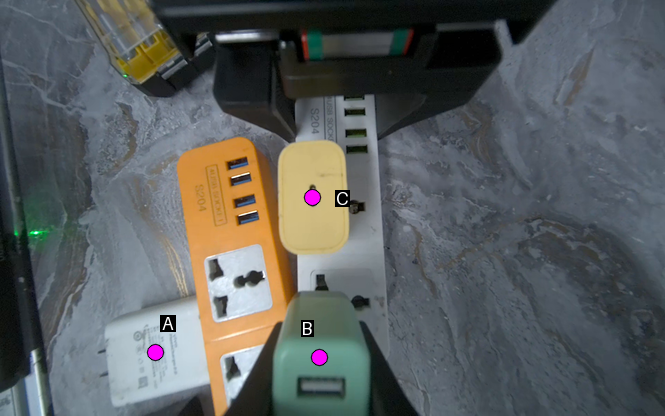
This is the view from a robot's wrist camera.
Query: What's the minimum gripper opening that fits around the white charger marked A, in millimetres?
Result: 55
